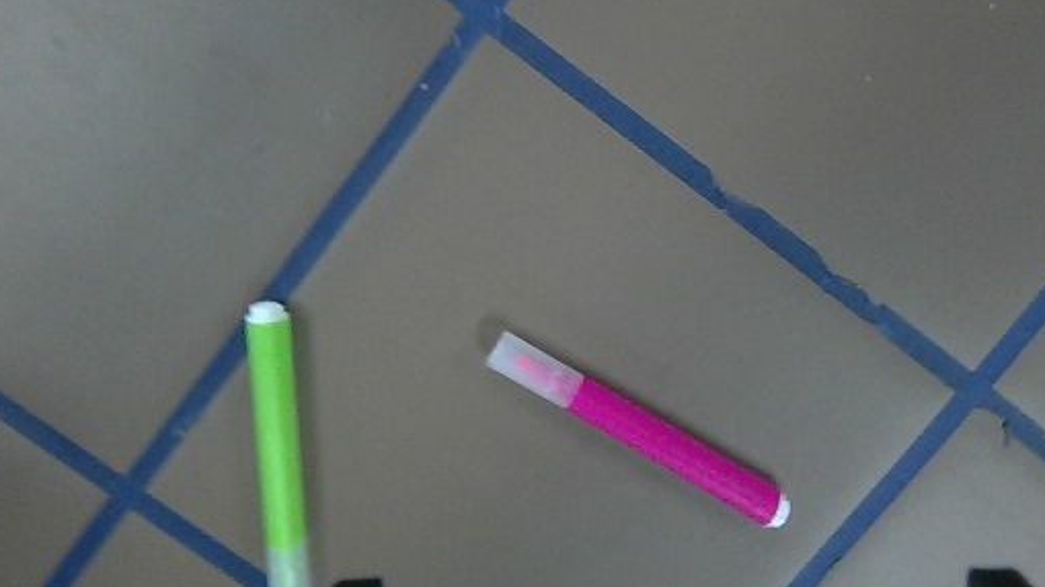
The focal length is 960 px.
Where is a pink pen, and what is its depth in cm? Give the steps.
Location: (516, 360)
Edge pixels: (496, 347), (787, 515)
Size in the image = √((787 - 496)² + (515 - 347)²) = 336 px
Physical size ≈ 13.2 cm
Distance = focal length × physical size / size in the image = 960 × 13.2 / 336 = 37.7 cm
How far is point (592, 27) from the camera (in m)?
0.352
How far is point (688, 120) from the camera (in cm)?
35.7
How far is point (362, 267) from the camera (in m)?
0.368
